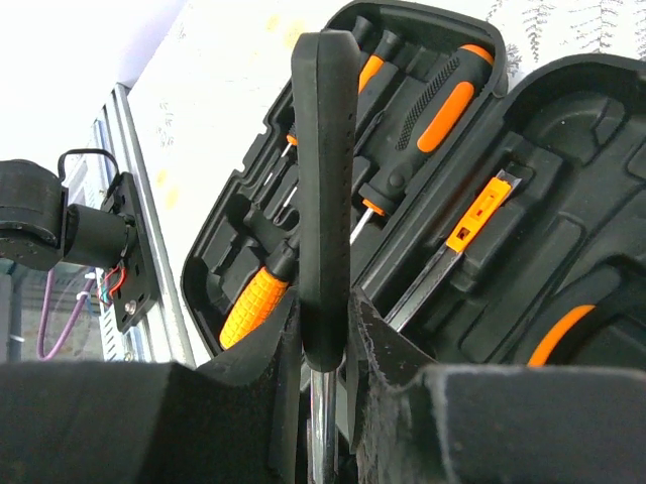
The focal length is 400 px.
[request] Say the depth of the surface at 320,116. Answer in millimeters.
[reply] 95 mm
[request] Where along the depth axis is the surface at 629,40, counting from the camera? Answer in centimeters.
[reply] 18.2 cm
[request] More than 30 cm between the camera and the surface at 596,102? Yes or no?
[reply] No
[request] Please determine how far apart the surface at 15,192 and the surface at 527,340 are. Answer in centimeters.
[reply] 40.3 cm
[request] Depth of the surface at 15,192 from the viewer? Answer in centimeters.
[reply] 33.8 cm
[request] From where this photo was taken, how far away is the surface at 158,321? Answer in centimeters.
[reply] 37.7 cm
